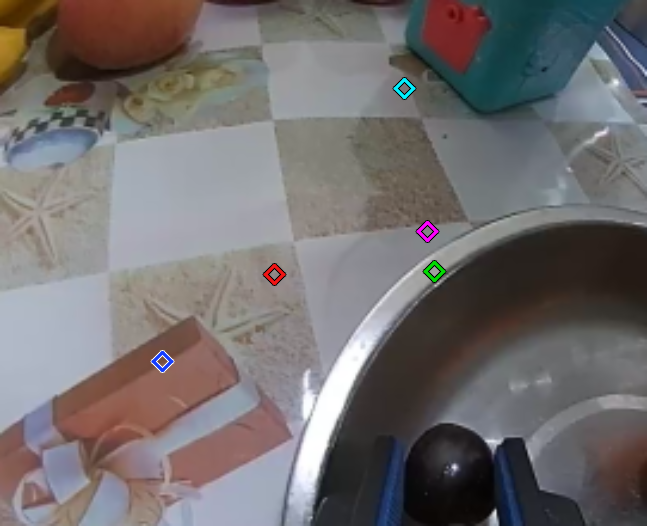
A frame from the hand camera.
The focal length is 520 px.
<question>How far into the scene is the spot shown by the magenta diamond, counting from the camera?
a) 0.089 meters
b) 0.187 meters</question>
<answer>b</answer>
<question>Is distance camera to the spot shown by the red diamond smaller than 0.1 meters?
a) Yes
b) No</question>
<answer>b</answer>
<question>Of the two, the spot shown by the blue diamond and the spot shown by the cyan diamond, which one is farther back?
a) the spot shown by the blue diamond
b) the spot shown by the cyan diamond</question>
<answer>b</answer>
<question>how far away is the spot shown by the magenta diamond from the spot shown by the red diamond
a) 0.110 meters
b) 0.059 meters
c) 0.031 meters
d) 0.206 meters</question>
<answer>b</answer>
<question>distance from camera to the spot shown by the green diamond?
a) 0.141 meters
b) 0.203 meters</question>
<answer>a</answer>
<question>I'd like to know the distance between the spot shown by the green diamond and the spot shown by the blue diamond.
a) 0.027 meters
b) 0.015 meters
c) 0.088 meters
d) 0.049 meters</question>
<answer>c</answer>
